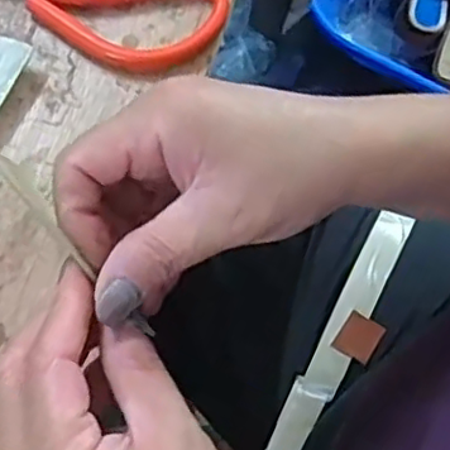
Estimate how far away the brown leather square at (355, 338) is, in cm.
48.2
